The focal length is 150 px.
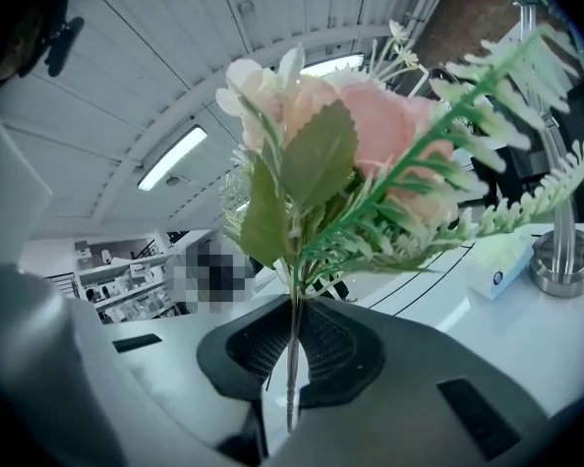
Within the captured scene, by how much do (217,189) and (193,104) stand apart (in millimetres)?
2394

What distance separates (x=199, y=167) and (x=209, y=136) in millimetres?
736

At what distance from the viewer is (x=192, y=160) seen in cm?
203.1

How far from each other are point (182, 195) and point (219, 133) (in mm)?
1688

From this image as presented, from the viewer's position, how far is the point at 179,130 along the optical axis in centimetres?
136.9

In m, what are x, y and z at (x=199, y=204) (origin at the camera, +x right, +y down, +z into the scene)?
(-2.397, -0.731, 3.437)

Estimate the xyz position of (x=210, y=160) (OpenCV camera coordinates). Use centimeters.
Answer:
(-147.3, -129.1, 231.3)

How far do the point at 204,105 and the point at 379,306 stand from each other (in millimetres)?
2314

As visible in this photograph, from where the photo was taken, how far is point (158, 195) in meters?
2.211

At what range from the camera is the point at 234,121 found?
1.778 metres

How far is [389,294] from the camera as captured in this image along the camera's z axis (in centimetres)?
36.3

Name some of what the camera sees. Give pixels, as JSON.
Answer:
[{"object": "metal stand", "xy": [566, 261]}]

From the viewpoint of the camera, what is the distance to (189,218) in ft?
12.543

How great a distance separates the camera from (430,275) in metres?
0.307

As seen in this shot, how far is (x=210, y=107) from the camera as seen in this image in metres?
1.342
